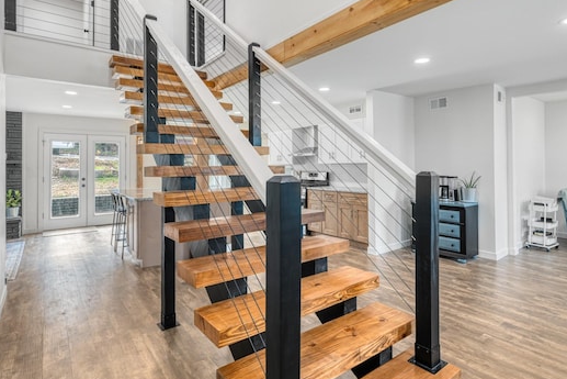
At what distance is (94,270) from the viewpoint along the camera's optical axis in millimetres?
4371

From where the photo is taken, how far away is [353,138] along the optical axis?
194 cm

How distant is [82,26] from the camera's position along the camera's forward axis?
7162mm

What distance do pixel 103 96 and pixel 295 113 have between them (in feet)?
10.9

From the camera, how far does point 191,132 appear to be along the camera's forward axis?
282cm

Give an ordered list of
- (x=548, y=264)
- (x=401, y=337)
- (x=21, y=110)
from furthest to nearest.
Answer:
(x=21, y=110) > (x=548, y=264) > (x=401, y=337)

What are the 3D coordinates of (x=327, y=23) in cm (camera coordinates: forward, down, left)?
(287, -142, -37)

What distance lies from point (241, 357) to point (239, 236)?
916 millimetres

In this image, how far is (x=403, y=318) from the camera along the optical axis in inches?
71.8

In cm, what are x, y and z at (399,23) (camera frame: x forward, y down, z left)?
(262, -130, -91)

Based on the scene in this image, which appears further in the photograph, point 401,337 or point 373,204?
point 373,204

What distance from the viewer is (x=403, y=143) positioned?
548 centimetres

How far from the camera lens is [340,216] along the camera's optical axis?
594 cm

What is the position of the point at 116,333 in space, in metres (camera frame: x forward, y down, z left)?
(2.74, 1.11, 1.29)

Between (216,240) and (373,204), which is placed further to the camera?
(373,204)

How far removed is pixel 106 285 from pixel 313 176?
4165mm

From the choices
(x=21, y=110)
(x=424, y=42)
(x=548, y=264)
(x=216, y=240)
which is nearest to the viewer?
(x=216, y=240)

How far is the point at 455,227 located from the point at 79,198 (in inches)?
289

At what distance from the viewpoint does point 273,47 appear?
140 inches

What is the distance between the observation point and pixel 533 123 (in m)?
5.55

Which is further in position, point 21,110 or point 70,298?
point 21,110

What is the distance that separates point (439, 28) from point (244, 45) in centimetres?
162

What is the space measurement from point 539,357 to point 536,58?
2930mm
